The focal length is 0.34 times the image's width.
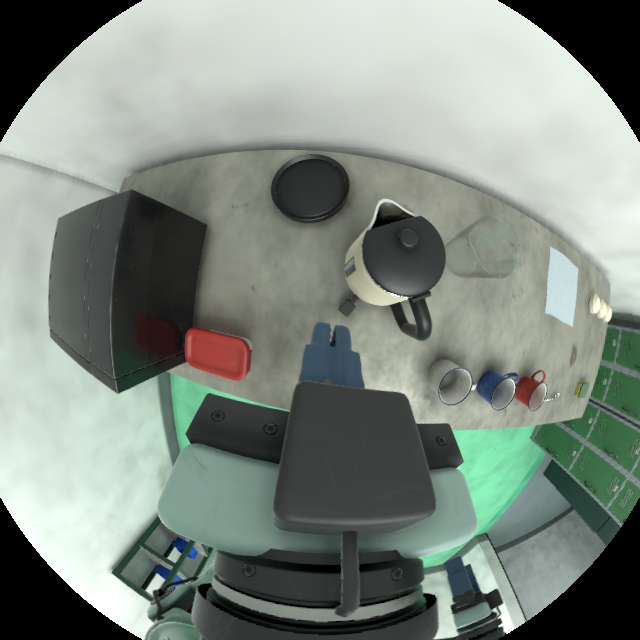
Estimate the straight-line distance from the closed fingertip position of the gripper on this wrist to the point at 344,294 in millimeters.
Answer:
327

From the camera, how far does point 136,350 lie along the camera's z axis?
311 mm

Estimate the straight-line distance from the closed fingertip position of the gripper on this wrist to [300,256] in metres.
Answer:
0.355

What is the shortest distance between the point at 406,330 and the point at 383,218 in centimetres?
19.2

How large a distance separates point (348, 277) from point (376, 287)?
13.1 centimetres

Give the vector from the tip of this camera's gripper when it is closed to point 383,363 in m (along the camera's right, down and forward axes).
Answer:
(0.138, 0.085, 0.325)

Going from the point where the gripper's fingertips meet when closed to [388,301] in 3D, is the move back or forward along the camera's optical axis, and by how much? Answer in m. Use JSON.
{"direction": "forward", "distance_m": 0.189}

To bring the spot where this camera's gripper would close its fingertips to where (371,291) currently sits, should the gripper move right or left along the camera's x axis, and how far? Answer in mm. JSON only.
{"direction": "right", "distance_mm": 72}

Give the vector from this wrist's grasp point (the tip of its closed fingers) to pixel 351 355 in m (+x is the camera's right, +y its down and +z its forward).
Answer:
(0.011, 0.005, -0.037)

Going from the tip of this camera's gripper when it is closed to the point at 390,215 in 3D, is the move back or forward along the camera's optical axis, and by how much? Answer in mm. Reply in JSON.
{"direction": "forward", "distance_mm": 130}

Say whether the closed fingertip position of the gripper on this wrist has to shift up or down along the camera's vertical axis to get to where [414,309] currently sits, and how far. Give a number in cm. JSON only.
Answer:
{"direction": "up", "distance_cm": 2.9}

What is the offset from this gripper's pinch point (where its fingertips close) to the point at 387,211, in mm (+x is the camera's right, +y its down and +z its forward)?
(90, -170, 122)

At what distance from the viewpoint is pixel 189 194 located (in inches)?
18.81

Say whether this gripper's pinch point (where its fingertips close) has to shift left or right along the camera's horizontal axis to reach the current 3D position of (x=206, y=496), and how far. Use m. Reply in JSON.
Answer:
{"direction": "left", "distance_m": 0.035}

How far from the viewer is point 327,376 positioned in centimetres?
10.3

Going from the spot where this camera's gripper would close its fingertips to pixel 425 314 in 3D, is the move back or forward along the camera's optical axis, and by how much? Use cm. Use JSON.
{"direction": "forward", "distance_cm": 12.0}

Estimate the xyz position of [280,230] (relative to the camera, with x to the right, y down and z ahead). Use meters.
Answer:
(-0.090, -0.204, 0.470)

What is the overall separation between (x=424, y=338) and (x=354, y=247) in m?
0.177

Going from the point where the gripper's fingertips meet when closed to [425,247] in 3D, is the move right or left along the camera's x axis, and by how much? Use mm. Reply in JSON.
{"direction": "right", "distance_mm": 130}

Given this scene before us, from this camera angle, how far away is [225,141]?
434 millimetres
